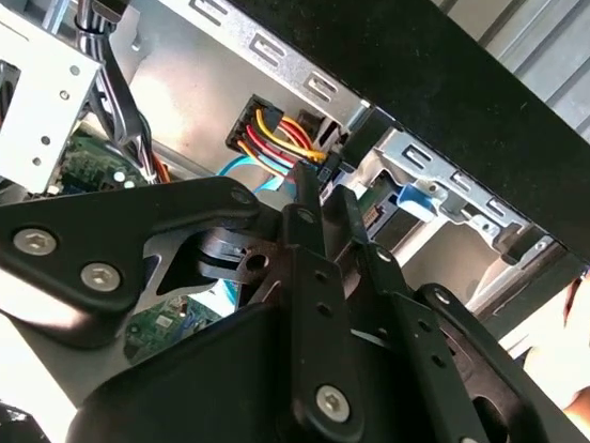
Which has more distance from the camera: the point at (454, 18) or the point at (66, 77)?
Answer:
the point at (454, 18)
If you stretched a string from the point at (60, 415) straight to the point at (66, 77), how long would it be? I need it in centimeters. A rough figure will do. Say it as you would aloud.
Answer:
twelve centimetres
Depth-wise, which is further back, the point at (368, 320) or the point at (536, 296)?
Answer:
the point at (536, 296)
Say the depth of the point at (60, 415). I need it in centimeters. A rough figure will do. Say it as you would aloud.
Answer:
six centimetres
How much distance separates the camera from the point at (227, 362)? I need it in centimeters. A rough figure will do. Say it as you would aloud.
Answer:
seven centimetres
How long would a straight line from the point at (536, 296) to the point at (368, 320) be? I need it in centimeters. A rough figure will do. Say it as you would aloud.
Answer:
thirteen centimetres
